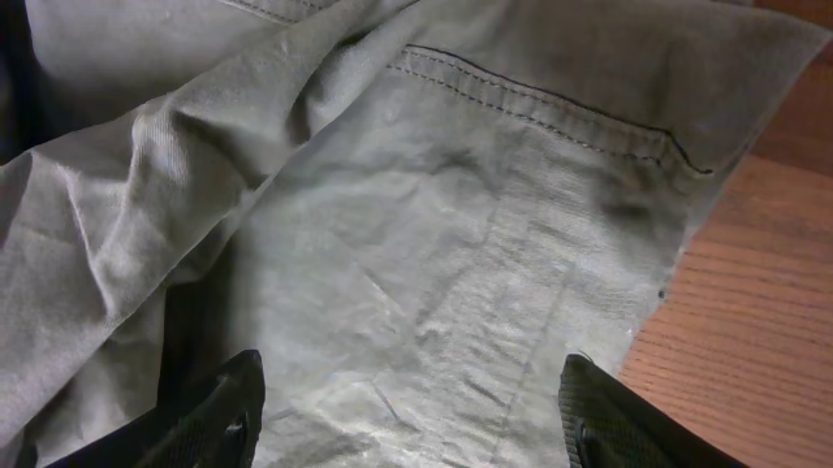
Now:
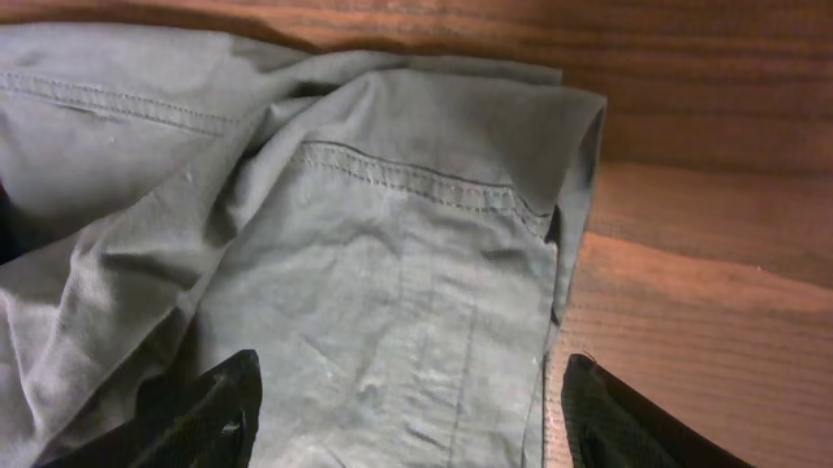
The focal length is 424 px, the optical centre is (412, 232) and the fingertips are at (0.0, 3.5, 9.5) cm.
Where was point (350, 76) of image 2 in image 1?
out of view
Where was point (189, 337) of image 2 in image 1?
[227, 253]
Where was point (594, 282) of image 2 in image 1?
[741, 215]
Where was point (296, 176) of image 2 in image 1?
[387, 85]
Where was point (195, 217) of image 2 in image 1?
[282, 99]
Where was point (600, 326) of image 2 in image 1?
[738, 266]
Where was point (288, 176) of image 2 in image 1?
[378, 84]
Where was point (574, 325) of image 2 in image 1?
[706, 263]
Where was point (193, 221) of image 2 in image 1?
[278, 103]
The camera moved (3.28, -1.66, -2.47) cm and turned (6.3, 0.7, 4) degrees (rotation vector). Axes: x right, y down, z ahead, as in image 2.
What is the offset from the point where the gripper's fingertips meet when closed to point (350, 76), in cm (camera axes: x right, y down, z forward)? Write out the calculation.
Match in image 1: out of view, so can't triangulate
Depth ≈ 15.6 cm
Right of the camera = (x − centre x) × depth / focal length = (350 − 412) × 15.6 / 424 = -2.3 cm
Down from the camera = (y − centre y) × depth / focal length = (76 − 232) × 15.6 / 424 = -5.7 cm
Offset = (right, down, depth) − fingertips = (-2.3, -5.7, 15.6) − (0.0, 3.5, 9.5) = (-2.3, -9.2, 6.1) cm
If I closed now, would that point be between the fingertips? no
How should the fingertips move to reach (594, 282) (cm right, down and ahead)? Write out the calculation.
Match in image 1: (741, 215)
Lens distortion: small
Without the rotation = (741, 215) rotated by (-6.3, -0.7, -4) degrees = (732, 239)
Shift in x = 732 − 594 = 138 px
Pixels from centre = 732 − 412 = 320 px
Depth = (focal length × move right − pixels from centre × move ahead) / shift = (424 × 3.28 − 320 × (-2.47)) / 138 = (1390.72 − (-790.4)) / 138 = 2181.12 / 138 = 15.8 cm
Right of the camera = (x − centre x) × depth / focal length = (594 − 412) × 15.8 / 424 = 6.8 cm
Down from the camera = (y − centre y) × depth / focal length = (282 − 232) × 15.8 / 424 = 1.9 cm
Offset = (right, down, depth) − fingertips = (6.8, 1.9, 15.8) − (0.0, 3.5, 9.5) = (6.8, -1.6, 6.3) cm
If I closed now, would that point be between the fingertips? no
